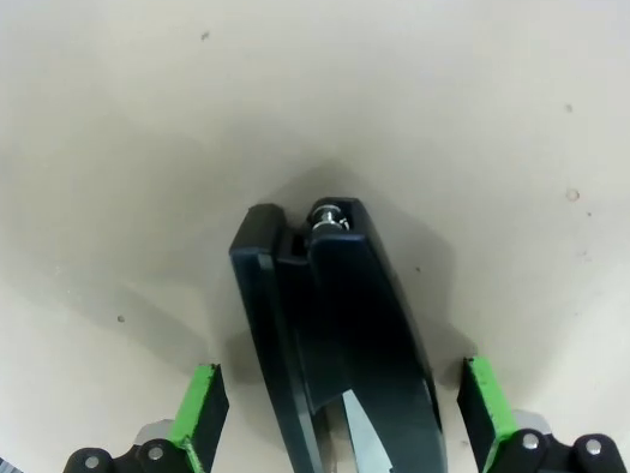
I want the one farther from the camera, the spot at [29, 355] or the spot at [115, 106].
the spot at [29, 355]
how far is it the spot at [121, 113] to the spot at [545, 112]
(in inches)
4.9 inches
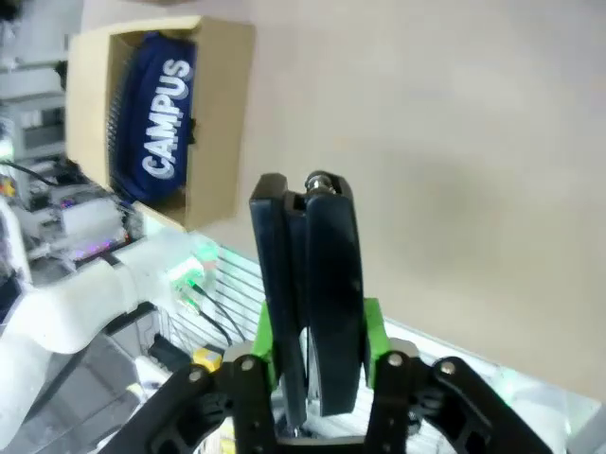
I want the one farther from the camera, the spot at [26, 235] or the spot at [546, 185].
the spot at [26, 235]
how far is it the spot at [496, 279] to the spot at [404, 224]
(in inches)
4.4 inches
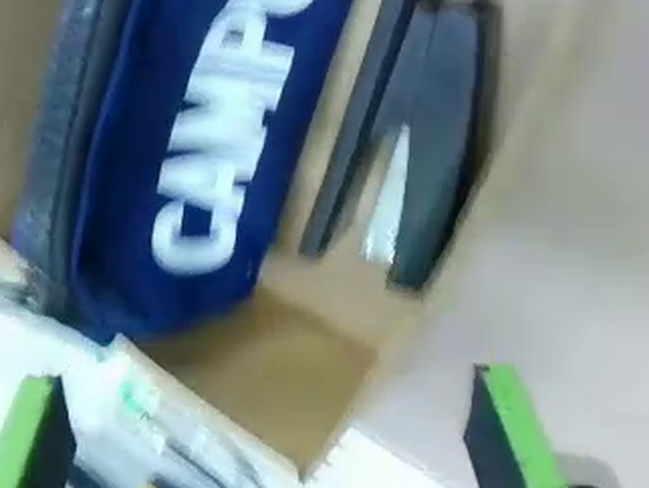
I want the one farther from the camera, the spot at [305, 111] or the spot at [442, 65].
the spot at [305, 111]
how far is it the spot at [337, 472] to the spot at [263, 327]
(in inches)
12.5 inches
